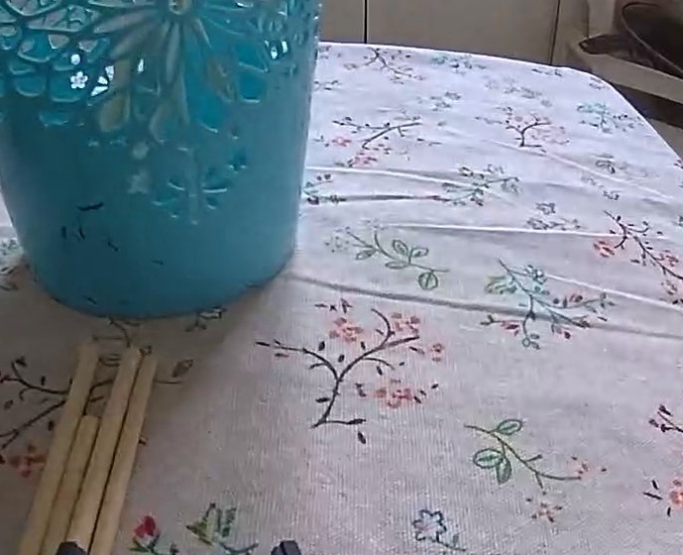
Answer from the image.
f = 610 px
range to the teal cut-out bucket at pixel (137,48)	13.0 cm
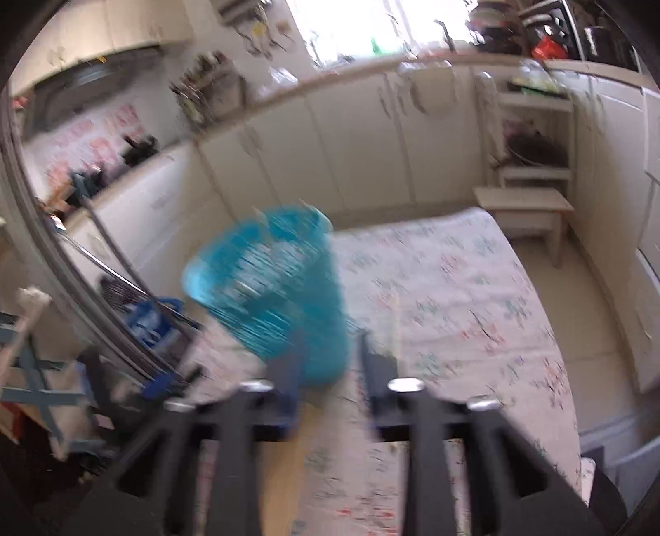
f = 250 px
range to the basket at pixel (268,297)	16.5 cm
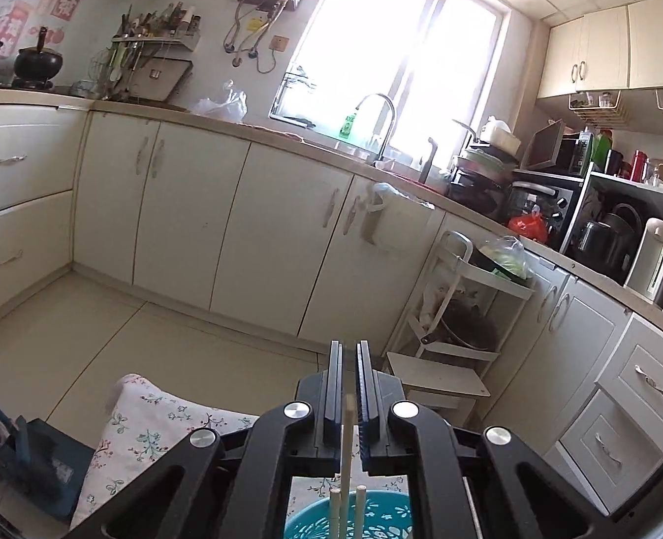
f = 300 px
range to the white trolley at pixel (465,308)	109.1 cm
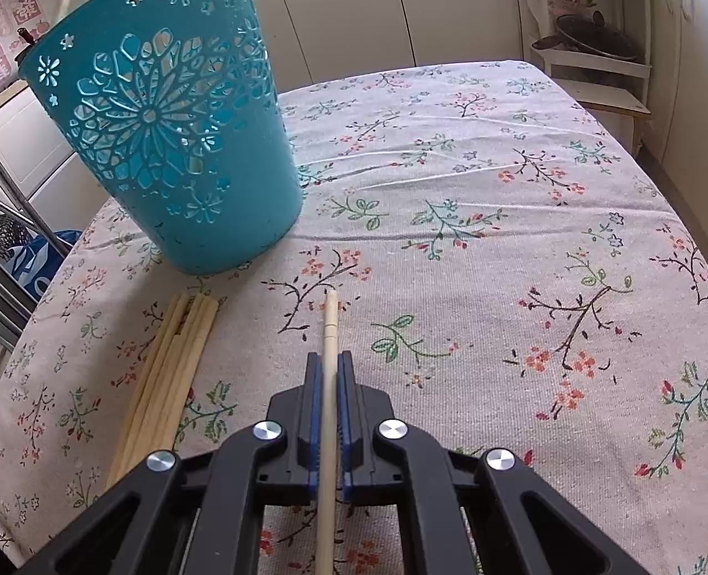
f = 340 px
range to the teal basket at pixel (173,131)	11.8 cm
